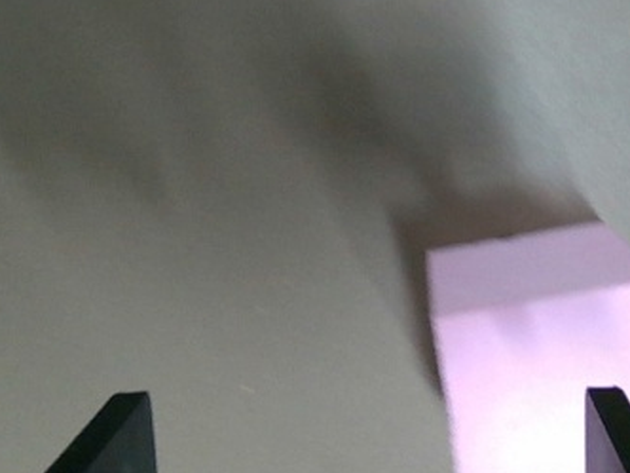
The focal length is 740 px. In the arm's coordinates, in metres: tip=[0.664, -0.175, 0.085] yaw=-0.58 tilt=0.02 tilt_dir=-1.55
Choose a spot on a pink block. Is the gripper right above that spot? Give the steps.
Pink block: pixel (543, 316)
Spot straight below the gripper: (382, 275)
Gap right in the picture ≈ 0.045 m
Gap up in the picture ≈ 0.006 m, ignoring height (the point only appears below the landing spot because of the viewpoint)
Picture right, in the arm's axes = (cos(yaw), sin(yaw)) = (cos(-0.58), sin(-0.58)) = (0.836, -0.548)
Picture up, in the arm's axes = (-sin(yaw), cos(yaw)) = (0.548, 0.836)
Move = gap right × picture right + gap up × picture up = 0.045 × (0.836, -0.548) + 0.006 × (0.548, 0.836) = (0.041, -0.020) m
Target = tip + move = (0.664, -0.175) + (0.041, -0.020) = (0.705, -0.195) m
Length of the move = √(0.041² + (-0.020)²) = 0.046 m
Lined up (within 0.02 m)? 0.046 ≥ 0.02, so no
